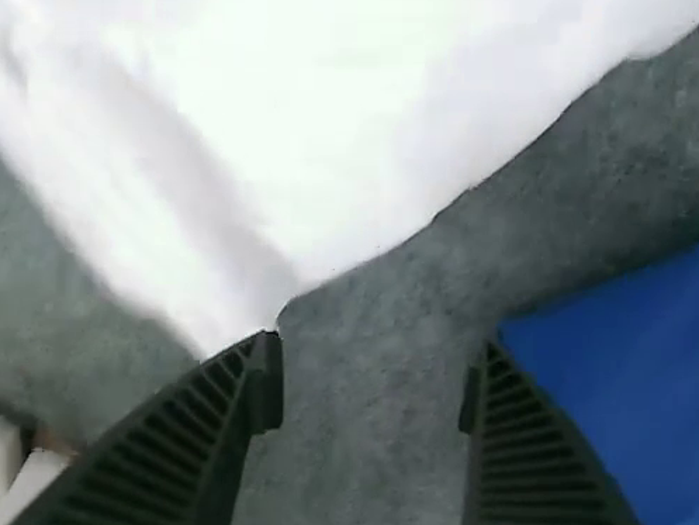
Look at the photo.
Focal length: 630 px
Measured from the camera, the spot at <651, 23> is 18.8cm away.
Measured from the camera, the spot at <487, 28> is 19.0cm away.
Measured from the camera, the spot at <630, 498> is 21.6cm away.
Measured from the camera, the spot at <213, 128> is 19.9cm away.
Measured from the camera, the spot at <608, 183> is 21.1cm away.
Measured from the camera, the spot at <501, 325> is 21.5cm away.
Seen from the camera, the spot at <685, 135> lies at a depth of 20.4cm.
